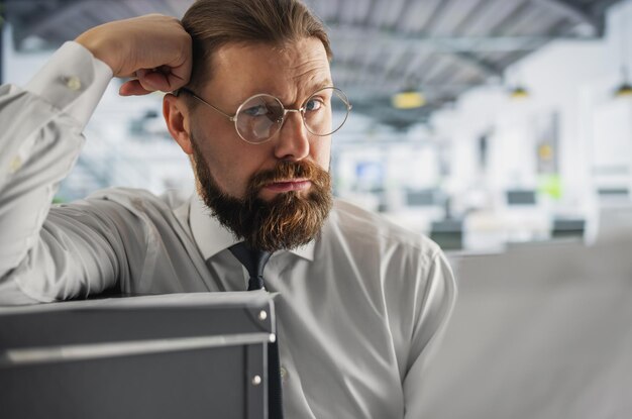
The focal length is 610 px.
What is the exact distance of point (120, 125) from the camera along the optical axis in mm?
19797

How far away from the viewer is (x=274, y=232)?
128cm

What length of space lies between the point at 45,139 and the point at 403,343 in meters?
0.84

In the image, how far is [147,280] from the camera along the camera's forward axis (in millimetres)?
1335

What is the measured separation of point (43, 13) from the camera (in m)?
8.91

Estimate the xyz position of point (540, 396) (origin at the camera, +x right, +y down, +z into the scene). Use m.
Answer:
(0.23, 0.19, 0.63)

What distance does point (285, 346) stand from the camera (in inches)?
50.6

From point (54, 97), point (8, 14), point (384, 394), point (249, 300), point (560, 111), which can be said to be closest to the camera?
point (249, 300)

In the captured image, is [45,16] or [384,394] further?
[45,16]

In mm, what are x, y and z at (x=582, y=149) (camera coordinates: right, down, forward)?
(4745, -1062, 10852)

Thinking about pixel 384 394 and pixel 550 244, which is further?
pixel 384 394

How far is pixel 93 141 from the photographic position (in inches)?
465

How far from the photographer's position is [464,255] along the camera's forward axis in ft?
2.39

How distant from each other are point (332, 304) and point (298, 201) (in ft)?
0.83

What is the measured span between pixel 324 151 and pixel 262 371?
775 millimetres

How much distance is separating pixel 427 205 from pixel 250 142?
8.06m

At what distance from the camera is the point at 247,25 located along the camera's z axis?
1.34 meters

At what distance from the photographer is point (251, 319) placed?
62cm

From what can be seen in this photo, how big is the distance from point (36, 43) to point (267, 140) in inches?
430

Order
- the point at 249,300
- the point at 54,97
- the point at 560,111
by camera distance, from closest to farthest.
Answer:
the point at 249,300, the point at 54,97, the point at 560,111

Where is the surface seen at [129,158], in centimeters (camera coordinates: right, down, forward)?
(-416, -115, 1359)

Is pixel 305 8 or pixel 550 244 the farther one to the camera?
pixel 305 8

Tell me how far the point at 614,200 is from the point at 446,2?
434 centimetres
